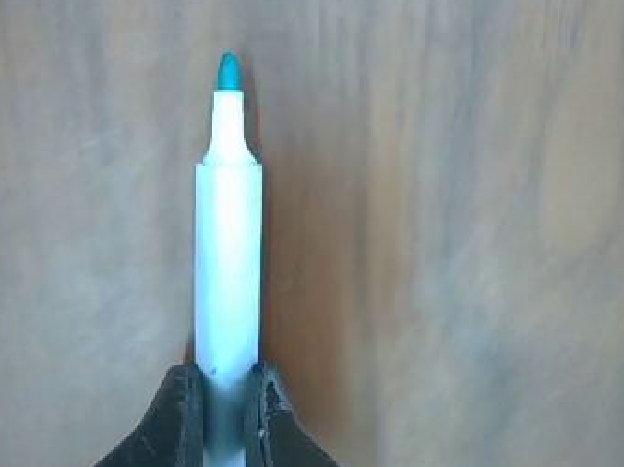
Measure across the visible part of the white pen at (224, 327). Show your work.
Actual span ≈ 1.3 cm
Edge pixels: (194, 327), (259, 327)
Span in the image = 259 − 194 = 65 px
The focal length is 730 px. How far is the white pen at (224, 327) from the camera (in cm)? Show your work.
Depth = focal length × actual span ÷ span in the image = 730 × 1.3 ÷ 65 = 14.6 cm
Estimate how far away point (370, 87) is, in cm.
14.0
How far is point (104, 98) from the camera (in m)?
0.14
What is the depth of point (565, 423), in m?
0.15
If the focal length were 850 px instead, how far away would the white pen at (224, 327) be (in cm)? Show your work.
Depth = focal length × actual span ÷ span in the image = 850 × 1.3 ÷ 65 = 17.0 cm
